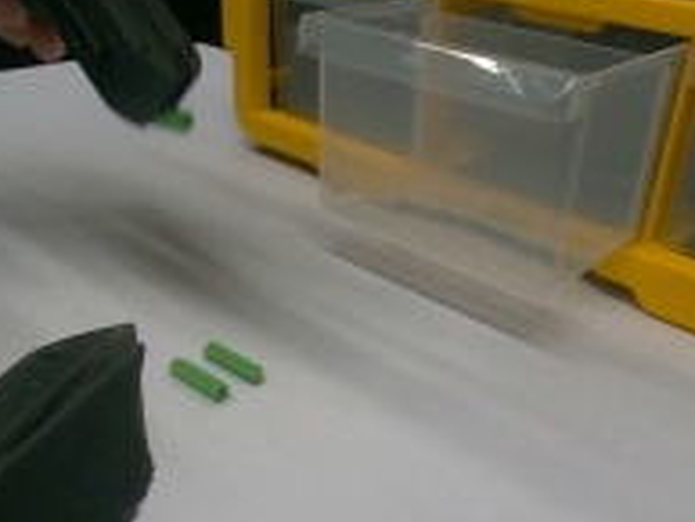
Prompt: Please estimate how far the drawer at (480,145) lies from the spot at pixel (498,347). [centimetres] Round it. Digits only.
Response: 8

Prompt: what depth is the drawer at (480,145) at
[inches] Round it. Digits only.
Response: 11

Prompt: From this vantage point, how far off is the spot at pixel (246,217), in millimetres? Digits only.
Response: 390

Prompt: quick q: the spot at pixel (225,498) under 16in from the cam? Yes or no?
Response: Yes.

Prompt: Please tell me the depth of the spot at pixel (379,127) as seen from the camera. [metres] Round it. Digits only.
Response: 0.30

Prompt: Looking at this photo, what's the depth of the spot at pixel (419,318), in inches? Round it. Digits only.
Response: 12

